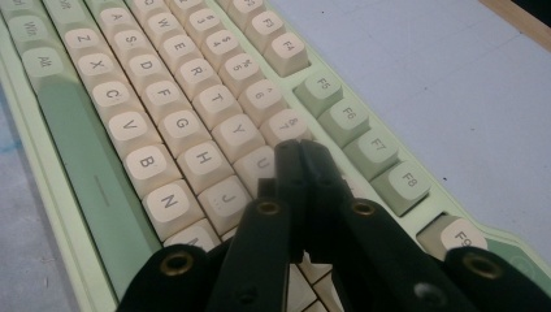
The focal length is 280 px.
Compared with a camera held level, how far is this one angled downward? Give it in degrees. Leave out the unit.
59
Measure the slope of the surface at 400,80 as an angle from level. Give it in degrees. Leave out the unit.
0
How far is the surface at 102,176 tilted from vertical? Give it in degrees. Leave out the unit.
86
